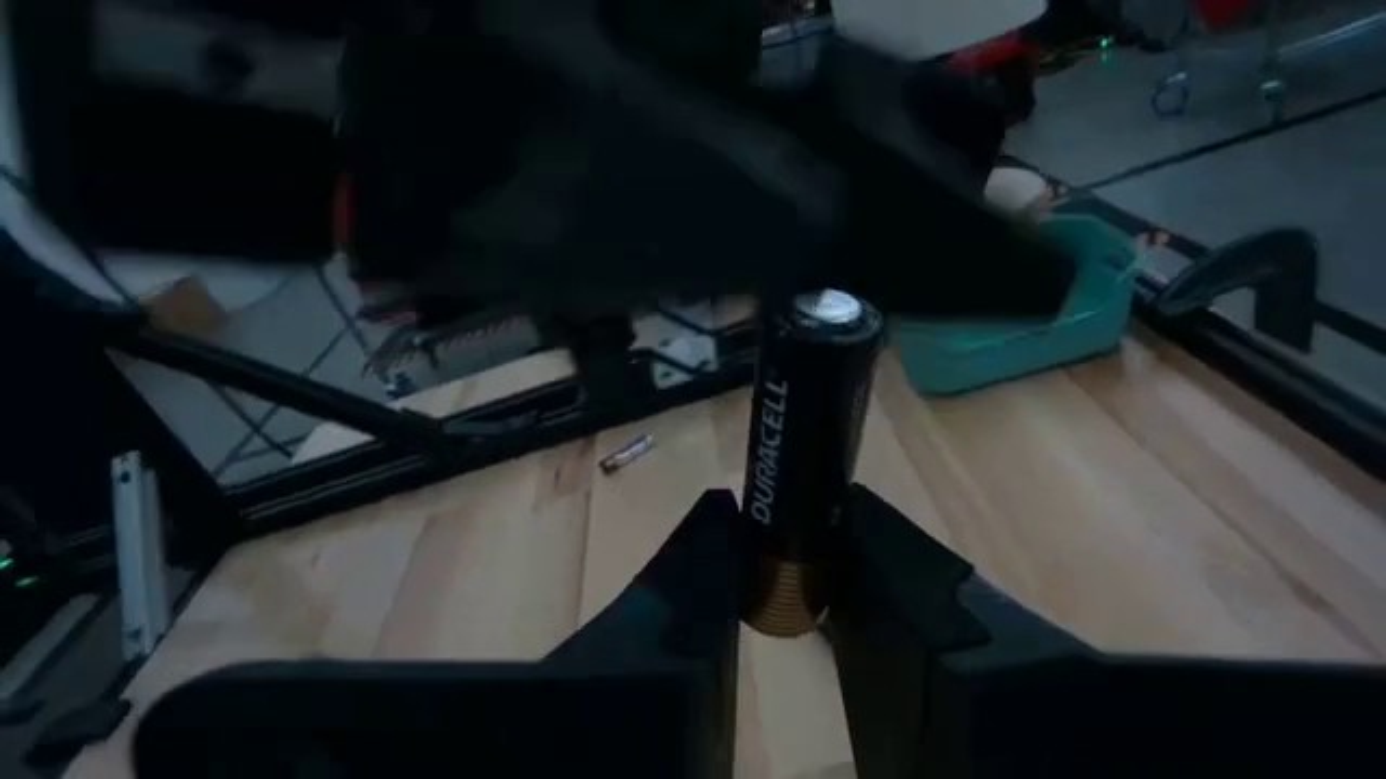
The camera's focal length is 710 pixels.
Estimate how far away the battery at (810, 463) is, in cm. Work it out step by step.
Physical span ≈ 1.3 cm
Opposite edges: (748, 457), (853, 468)
Span in pixels = √((853 − 748)² + (468 − 457)²) = 106 px
Distance = focal length × physical span ÷ span in pixels = 710 × 1.3 ÷ 106 = 8.7 cm
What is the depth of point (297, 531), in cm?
57.3
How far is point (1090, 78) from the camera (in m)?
3.572
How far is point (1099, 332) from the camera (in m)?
0.426
